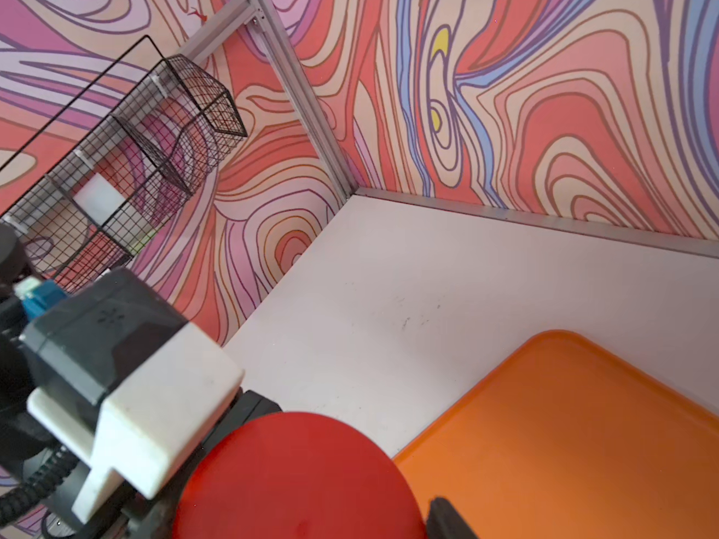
If this photo were flipped top-to-bottom, on which side of centre would the orange tray located at x=629, y=506 be: right or left?
(A) right
(B) left

A

If the robot shifts sideways to the camera's right, does it go away from or toward the orange tray located at x=629, y=506?
(A) toward
(B) away from

A

